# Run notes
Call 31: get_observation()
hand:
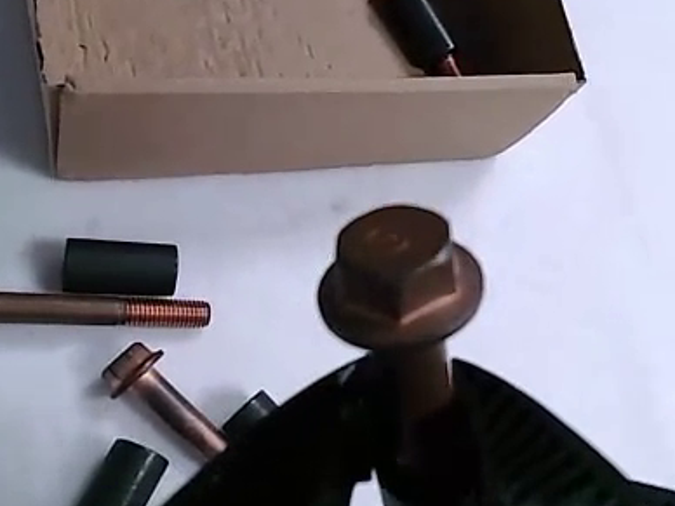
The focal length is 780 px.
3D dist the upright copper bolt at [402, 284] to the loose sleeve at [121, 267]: 17.9 centimeters
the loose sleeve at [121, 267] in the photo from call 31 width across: 1.7 centimeters
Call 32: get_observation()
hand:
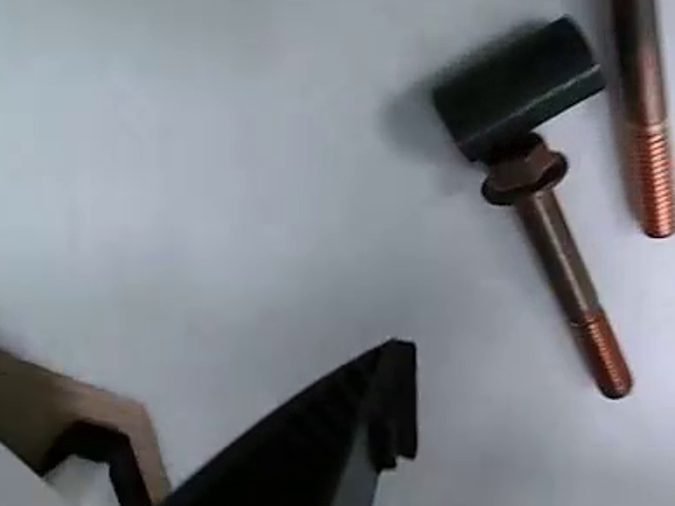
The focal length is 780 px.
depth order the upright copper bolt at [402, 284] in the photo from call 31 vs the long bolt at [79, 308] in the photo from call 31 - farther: The long bolt
